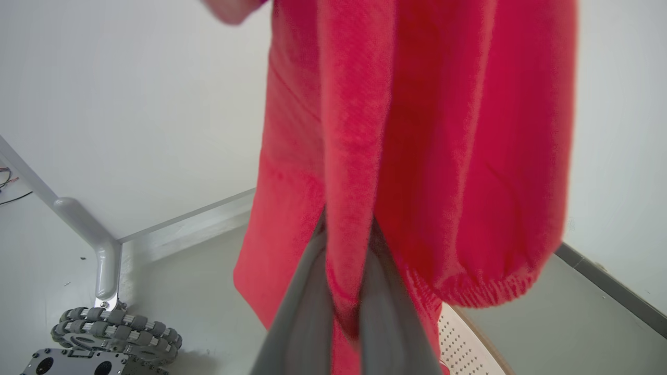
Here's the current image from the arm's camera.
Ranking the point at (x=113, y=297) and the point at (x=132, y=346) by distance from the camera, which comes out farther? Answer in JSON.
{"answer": "point at (x=113, y=297)"}
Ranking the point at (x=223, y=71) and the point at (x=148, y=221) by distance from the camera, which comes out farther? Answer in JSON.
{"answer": "point at (x=148, y=221)"}
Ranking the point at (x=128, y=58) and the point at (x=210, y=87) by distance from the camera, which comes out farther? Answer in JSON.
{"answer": "point at (x=210, y=87)"}
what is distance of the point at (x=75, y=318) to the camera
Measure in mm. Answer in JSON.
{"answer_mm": 422}
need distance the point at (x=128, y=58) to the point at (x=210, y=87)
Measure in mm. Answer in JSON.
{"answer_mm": 146}
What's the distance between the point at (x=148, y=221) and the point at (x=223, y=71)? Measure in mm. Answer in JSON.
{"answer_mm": 411}
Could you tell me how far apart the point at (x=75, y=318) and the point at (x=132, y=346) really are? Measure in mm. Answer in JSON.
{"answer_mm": 108}
